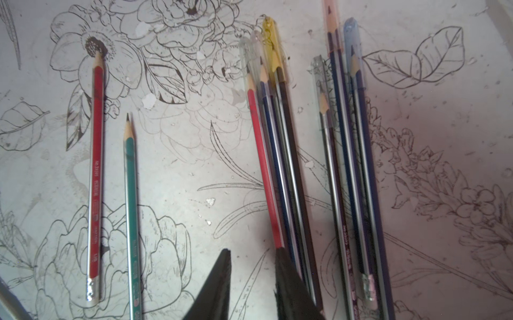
You point straight at the teal pencil seen at <129, 143> after moving 3.7 inches left and 1.4 inches up.
To bring the tool in line with the red pencil seen at <98, 74>, nudge it left.
According to the wrist camera, the red pencil seen at <98, 74> sits relative to the claw's center line at 3.1 inches up.
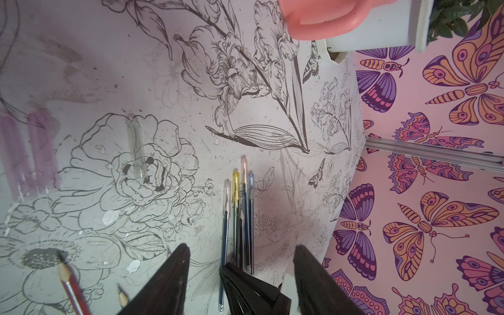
You point straight at the red pencil after moving 5.3 inches left and 2.0 inches down.
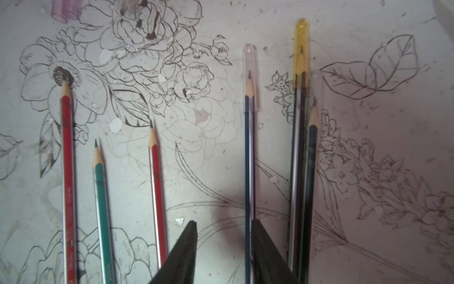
You point straight at the red pencil seen at <70, 245> after moving 4.7 inches left and 1.4 inches down.
